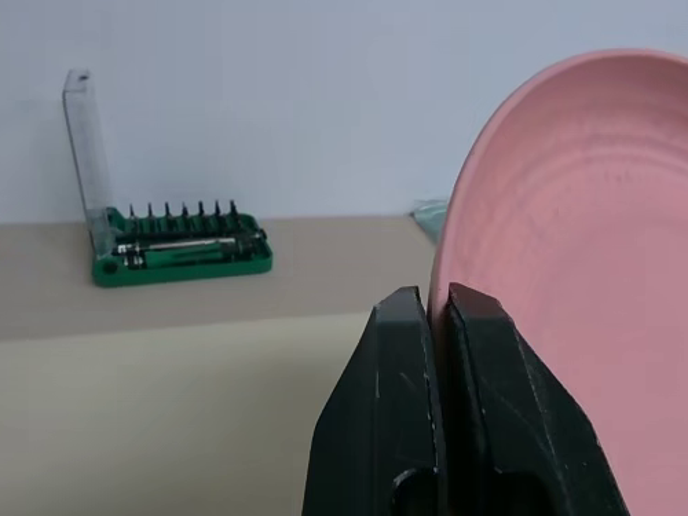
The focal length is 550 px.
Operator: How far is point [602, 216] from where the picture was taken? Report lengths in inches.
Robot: 5.9 inches
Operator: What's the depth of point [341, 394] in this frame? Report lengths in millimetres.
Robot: 69 millimetres
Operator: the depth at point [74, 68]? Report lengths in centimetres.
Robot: 52.6 centimetres
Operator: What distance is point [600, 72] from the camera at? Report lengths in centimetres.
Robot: 14.8 centimetres
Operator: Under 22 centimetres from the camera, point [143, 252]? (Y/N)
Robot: N
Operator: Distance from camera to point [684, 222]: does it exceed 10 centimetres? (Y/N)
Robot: Y
